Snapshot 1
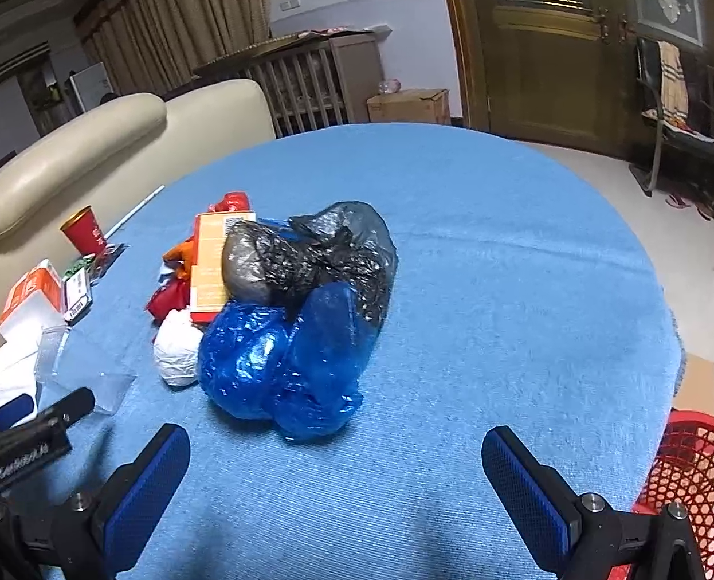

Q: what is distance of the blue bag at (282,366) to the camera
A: about 17.3 cm
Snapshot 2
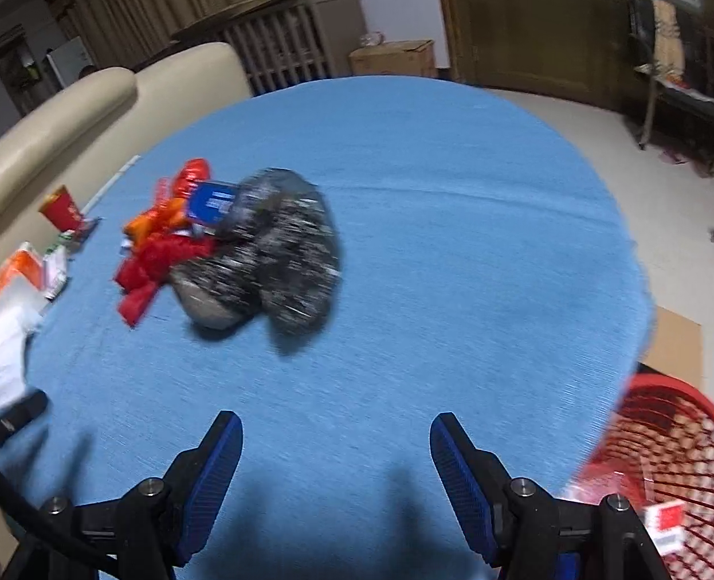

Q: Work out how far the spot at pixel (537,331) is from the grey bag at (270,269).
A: about 17.1 cm
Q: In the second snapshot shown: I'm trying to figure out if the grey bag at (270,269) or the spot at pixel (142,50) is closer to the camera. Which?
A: the grey bag at (270,269)
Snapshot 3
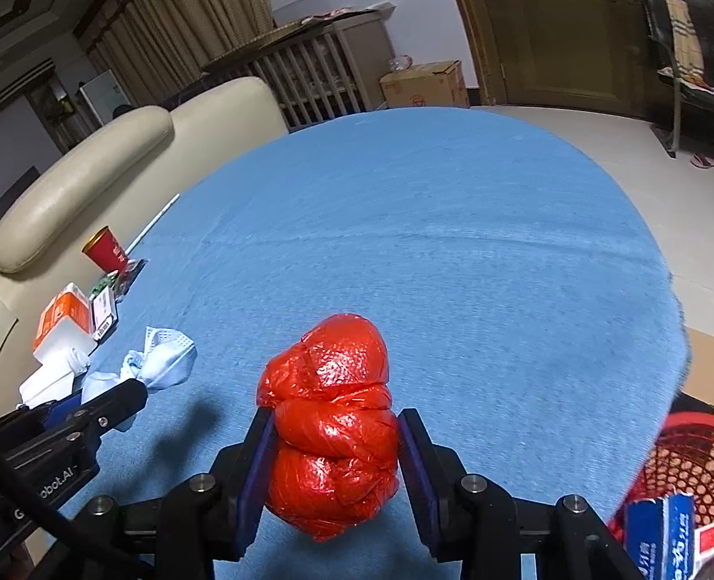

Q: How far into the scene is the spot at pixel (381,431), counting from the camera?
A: about 9.8 cm
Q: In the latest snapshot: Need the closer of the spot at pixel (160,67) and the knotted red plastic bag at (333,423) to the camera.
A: the knotted red plastic bag at (333,423)
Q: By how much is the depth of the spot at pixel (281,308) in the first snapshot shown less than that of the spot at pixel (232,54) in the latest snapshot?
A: 160.5 cm
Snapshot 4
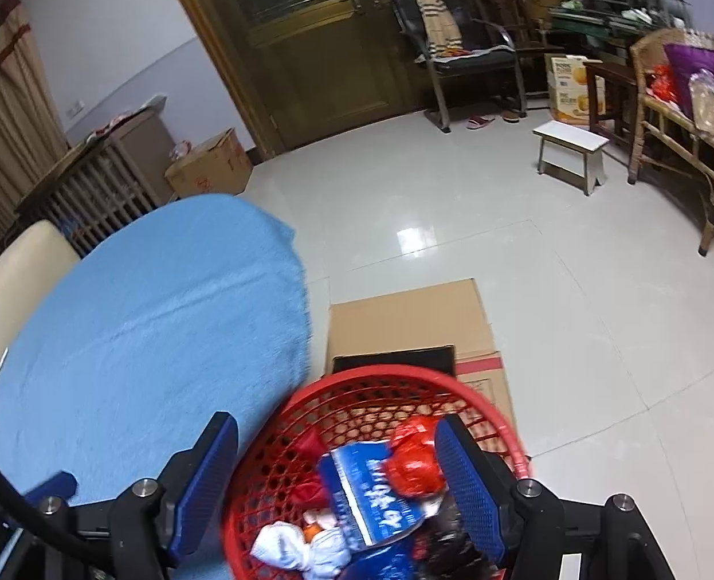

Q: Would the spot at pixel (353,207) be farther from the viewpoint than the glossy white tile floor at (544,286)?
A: yes
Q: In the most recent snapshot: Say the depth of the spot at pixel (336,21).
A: about 186.8 cm
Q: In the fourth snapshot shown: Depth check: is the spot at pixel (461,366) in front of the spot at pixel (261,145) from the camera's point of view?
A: yes
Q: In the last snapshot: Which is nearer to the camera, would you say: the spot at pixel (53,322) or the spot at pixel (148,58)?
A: the spot at pixel (53,322)
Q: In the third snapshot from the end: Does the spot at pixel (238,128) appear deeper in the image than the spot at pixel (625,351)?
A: yes
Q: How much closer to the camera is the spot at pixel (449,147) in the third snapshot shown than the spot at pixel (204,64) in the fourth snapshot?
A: 145.4 cm
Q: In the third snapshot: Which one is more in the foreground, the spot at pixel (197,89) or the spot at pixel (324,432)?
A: the spot at pixel (324,432)
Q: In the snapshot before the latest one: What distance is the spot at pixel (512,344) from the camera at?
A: about 21.8 cm
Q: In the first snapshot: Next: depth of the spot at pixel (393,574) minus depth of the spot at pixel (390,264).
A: about -11.5 cm
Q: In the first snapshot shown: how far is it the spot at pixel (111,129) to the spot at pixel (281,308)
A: about 64.5 cm
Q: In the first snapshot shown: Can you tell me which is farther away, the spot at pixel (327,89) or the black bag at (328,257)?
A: the spot at pixel (327,89)
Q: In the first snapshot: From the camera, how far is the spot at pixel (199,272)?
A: about 22.8 cm
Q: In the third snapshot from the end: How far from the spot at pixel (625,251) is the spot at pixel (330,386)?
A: about 25.4 cm
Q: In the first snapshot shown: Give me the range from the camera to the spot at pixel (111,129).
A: about 52.5 cm
